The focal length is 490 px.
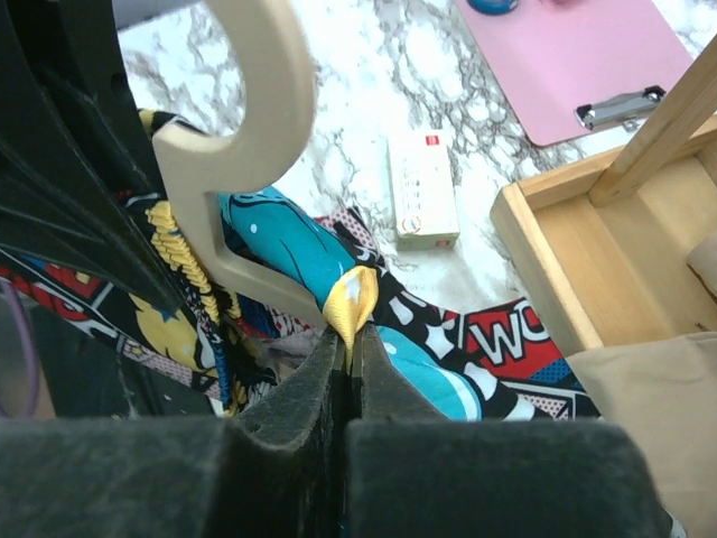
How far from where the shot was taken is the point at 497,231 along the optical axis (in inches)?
17.93

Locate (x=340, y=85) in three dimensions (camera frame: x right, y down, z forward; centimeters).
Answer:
(-2.0, -20.1, 53.3)

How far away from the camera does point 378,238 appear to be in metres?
0.468

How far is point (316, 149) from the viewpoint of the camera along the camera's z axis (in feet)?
1.660

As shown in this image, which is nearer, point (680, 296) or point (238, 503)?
point (238, 503)

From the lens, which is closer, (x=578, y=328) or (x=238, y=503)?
(x=238, y=503)

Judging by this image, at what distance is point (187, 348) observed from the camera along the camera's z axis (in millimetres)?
266

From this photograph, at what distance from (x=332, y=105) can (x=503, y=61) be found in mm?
197

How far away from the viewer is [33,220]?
167mm

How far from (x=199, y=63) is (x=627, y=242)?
1.616ft

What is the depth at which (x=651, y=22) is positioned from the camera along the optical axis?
541 millimetres

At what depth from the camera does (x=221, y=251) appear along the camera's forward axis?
6.57 inches

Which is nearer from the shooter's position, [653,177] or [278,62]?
[278,62]

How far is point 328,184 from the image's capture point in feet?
1.611

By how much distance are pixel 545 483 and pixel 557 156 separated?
514 millimetres

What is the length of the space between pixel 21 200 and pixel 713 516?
0.418 meters

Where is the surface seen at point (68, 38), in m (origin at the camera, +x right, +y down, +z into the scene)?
(-0.082, -0.066, 0.140)
